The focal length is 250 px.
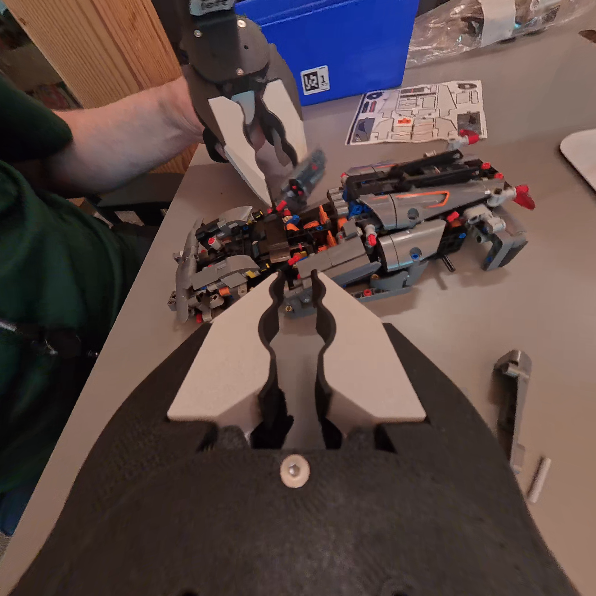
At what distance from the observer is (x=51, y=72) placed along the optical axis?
1.874m

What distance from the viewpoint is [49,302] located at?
0.209m

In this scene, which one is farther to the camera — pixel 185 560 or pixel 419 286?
pixel 419 286

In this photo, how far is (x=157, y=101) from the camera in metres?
0.286

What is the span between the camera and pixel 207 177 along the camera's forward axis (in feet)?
1.166

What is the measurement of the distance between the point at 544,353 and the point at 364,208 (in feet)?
0.494

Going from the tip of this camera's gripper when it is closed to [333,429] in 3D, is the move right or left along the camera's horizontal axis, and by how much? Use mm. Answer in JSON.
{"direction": "right", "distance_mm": 23}

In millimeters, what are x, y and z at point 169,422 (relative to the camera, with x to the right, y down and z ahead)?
(-32, 31, 62)

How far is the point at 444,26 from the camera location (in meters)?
0.380

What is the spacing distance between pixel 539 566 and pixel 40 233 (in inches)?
13.17

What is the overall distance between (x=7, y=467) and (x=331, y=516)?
12.46 inches

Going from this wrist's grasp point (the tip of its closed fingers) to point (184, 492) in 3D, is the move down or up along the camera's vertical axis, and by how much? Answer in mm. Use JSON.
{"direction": "down", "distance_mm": 51}

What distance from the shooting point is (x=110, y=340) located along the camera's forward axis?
0.234m

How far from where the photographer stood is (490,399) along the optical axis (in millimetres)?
153

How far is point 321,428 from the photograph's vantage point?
0.162m

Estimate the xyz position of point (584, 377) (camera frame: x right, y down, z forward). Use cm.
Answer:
(17.1, 4.8, 14.9)

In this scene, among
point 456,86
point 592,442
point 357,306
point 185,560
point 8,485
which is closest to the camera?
point 185,560

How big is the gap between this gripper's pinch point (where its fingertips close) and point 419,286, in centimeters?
11.0

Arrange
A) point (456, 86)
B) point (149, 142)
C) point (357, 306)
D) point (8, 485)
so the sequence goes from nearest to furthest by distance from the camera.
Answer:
1. point (357, 306)
2. point (8, 485)
3. point (149, 142)
4. point (456, 86)

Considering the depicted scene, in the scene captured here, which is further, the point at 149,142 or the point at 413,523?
the point at 149,142

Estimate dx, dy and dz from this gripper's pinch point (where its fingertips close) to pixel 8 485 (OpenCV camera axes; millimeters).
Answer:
(-268, 188, 79)

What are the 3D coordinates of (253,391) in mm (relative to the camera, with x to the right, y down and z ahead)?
(-12, 26, 69)

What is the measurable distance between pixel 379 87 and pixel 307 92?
112mm

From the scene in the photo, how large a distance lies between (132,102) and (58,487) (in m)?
0.382

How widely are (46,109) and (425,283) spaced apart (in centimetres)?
45.8

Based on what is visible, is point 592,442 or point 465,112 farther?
point 465,112

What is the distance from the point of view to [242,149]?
0.227 metres
